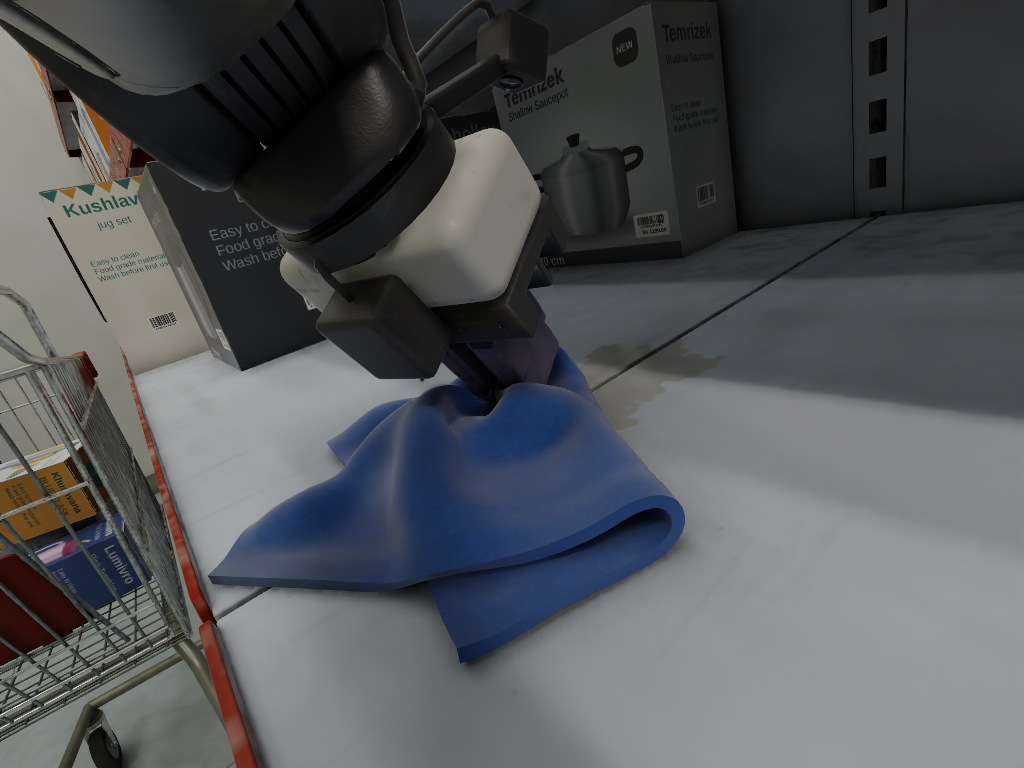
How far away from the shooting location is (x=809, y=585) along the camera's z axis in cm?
13.2

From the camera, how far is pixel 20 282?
2.215 meters

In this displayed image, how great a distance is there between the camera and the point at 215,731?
3.843 feet

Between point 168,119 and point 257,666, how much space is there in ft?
0.494

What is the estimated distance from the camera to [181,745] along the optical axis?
45.63 inches

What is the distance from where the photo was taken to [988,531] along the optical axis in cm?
13.4

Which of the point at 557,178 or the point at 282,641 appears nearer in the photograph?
the point at 282,641

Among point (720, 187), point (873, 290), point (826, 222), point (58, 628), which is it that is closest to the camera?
point (873, 290)

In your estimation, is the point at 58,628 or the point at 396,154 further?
the point at 58,628

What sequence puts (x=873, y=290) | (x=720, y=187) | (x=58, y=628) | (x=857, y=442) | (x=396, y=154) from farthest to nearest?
(x=58, y=628) → (x=720, y=187) → (x=873, y=290) → (x=857, y=442) → (x=396, y=154)

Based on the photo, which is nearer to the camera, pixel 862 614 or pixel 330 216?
pixel 862 614

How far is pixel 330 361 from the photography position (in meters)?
0.515

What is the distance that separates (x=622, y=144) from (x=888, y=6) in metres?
0.244

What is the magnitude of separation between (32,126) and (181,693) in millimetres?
2392

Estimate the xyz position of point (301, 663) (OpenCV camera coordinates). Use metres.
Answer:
(-0.062, 0.082, 0.151)

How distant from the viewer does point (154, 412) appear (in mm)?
499

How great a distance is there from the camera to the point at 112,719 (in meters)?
1.281

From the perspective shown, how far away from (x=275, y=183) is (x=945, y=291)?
1.127 ft

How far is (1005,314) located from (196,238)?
64.8 centimetres

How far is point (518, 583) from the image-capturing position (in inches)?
5.92

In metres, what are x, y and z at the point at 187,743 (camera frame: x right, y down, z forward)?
(-0.734, 0.813, 1.160)

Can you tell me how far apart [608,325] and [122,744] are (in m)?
1.556

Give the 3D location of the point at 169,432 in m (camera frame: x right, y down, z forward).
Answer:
(-0.280, 0.040, 0.419)
